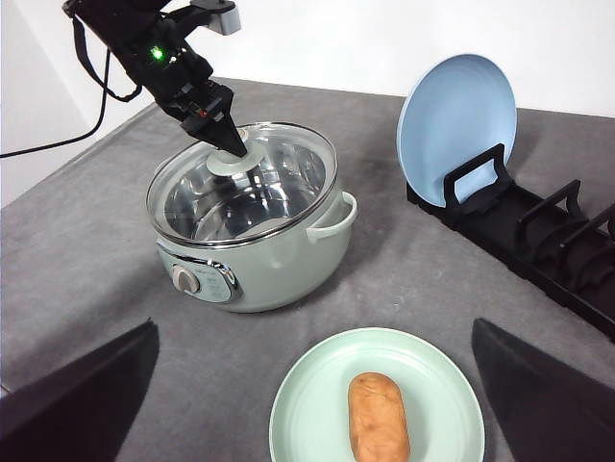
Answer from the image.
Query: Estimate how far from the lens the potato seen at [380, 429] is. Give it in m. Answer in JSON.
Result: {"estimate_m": 0.388}
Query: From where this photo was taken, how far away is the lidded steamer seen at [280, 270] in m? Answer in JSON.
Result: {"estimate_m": 0.487}
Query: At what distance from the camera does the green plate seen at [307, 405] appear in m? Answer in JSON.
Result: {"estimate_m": 0.453}
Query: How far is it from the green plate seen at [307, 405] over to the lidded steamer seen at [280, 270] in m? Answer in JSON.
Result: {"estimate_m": 0.144}
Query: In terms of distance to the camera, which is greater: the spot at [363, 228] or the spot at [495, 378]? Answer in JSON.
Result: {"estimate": "spot at [363, 228]"}
